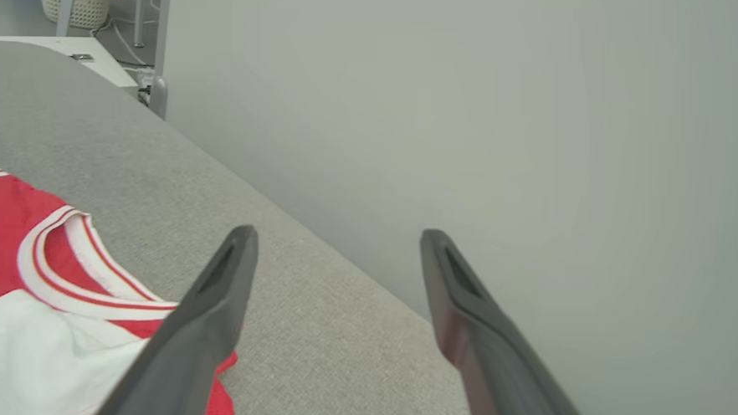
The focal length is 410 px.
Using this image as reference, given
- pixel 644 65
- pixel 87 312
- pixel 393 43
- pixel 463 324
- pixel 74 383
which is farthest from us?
pixel 393 43

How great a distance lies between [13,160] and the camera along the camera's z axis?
34.3 cm

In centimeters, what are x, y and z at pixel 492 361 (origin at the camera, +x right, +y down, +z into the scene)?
(2.1, 2.6, 7.3)

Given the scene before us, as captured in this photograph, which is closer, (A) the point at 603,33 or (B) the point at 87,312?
(B) the point at 87,312

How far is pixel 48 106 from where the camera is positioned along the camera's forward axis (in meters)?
0.423

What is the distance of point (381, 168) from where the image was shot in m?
0.596

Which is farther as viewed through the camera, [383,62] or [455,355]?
[383,62]

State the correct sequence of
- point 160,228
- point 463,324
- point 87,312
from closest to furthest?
point 463,324 → point 87,312 → point 160,228

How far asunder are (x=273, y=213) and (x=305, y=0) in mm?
318

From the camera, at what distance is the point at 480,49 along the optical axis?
1.553ft

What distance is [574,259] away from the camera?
1.650 ft

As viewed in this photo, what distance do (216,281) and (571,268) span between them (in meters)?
0.505

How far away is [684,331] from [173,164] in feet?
1.928

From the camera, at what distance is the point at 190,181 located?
43.1 cm

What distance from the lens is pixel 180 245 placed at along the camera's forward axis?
14.02 inches

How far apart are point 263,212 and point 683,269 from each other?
0.444m

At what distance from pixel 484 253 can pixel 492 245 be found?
0.057 ft

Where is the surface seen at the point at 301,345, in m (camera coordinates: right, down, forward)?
(-0.056, 0.114, 0.335)

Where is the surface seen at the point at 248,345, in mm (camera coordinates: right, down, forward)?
(-94, 108, 313)

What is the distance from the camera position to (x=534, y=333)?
0.561 m

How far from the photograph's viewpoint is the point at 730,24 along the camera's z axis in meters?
0.360

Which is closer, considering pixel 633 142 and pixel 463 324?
pixel 463 324

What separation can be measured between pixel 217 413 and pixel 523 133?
1.355 feet
